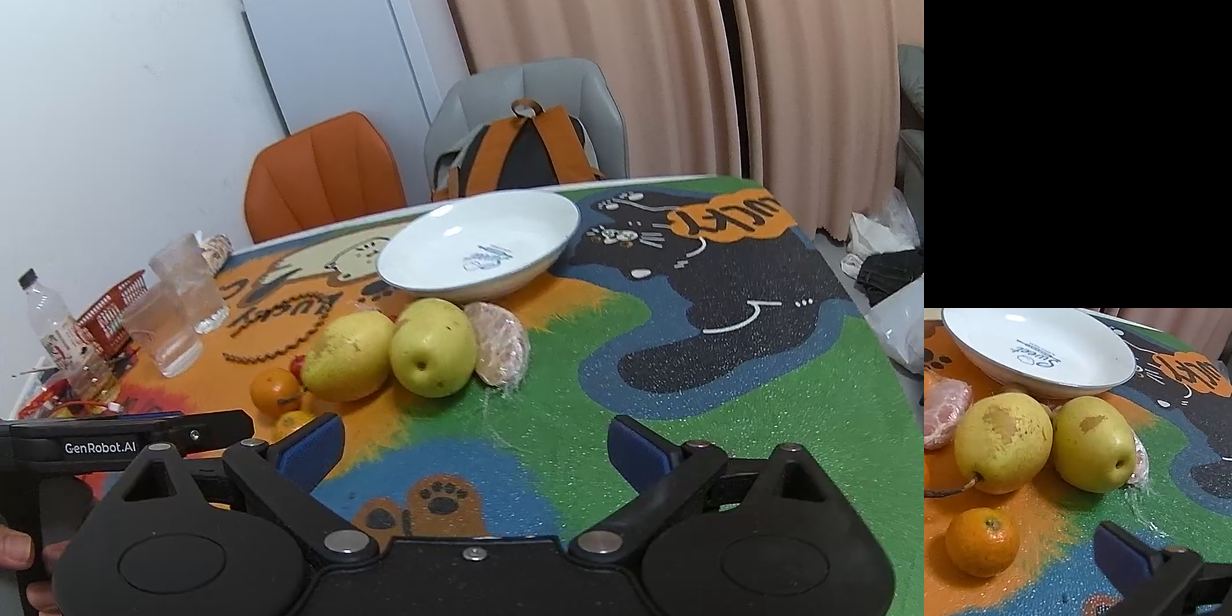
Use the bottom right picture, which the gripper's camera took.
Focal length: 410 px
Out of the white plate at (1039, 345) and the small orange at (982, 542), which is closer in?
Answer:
The small orange
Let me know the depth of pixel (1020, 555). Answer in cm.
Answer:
Approximately 24 cm
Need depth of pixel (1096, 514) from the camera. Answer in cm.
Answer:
Approximately 29 cm
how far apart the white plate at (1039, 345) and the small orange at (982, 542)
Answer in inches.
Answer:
Approximately 12 in
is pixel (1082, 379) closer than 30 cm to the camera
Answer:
No
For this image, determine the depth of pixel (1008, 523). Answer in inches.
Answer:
Approximately 9 in
